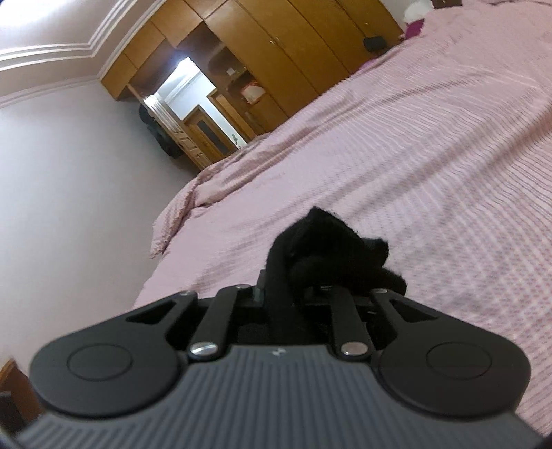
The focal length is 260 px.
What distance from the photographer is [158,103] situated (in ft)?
9.274

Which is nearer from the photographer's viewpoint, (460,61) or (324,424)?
(324,424)

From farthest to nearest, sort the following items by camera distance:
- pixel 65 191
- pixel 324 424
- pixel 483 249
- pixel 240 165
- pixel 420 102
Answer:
pixel 65 191 > pixel 240 165 > pixel 420 102 > pixel 483 249 > pixel 324 424

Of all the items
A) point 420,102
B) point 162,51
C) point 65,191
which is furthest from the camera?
point 162,51

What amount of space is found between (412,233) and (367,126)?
38.6cm

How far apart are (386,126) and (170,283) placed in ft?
2.224

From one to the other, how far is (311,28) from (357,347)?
2.872 meters

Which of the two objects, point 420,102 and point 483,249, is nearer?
point 483,249

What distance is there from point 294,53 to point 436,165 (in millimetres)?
2570

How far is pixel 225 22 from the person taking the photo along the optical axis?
2.110m

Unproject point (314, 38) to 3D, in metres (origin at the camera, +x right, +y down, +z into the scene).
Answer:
(0.364, -1.841, 2.176)

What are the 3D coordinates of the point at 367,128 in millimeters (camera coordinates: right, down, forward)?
(204, -206, 550)

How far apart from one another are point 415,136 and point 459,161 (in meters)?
0.132

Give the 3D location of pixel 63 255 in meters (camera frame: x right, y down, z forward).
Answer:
(-1.538, 0.275, 1.333)

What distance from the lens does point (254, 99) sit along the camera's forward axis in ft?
8.857

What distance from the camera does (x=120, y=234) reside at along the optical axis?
188.2cm

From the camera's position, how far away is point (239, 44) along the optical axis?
225.3 centimetres

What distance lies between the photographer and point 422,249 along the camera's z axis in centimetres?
22.9

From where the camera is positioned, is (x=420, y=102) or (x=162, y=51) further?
(x=162, y=51)

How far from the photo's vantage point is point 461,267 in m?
0.182

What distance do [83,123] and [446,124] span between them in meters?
2.925

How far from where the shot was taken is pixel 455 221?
21.8cm

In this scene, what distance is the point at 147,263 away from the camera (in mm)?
1977
